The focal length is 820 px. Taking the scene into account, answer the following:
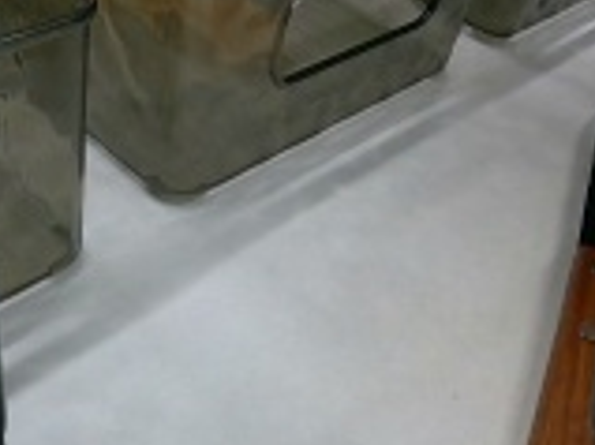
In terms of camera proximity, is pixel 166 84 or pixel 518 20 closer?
pixel 166 84

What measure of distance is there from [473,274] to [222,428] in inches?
3.81

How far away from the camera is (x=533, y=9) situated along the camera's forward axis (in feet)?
1.197

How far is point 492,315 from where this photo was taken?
0.237 m

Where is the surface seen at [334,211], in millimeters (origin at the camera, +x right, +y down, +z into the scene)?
(11, -3, 259)

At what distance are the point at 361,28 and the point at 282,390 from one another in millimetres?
191

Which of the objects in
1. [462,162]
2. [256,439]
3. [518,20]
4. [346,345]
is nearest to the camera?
[256,439]

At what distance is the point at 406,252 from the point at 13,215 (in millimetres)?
118

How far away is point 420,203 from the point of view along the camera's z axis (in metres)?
0.269

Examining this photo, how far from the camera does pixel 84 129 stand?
19.2 centimetres

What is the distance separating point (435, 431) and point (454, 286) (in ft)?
0.176

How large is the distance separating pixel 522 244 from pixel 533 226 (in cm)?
1.1

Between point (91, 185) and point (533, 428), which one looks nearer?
point (533, 428)

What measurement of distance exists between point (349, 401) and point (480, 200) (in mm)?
102

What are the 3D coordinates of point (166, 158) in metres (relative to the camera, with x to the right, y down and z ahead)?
(-0.039, -0.018, 0.237)

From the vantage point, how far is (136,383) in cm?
19.5

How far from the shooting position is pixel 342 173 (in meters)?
0.274

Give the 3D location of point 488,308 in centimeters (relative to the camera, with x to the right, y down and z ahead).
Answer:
(5.4, 2.5, 23.9)

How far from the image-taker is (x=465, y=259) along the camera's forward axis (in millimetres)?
254

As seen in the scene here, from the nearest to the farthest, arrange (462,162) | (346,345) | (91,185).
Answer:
(346,345) < (91,185) < (462,162)

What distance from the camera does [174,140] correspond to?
0.230 m

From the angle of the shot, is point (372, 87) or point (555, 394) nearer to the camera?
point (555, 394)

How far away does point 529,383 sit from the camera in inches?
8.68
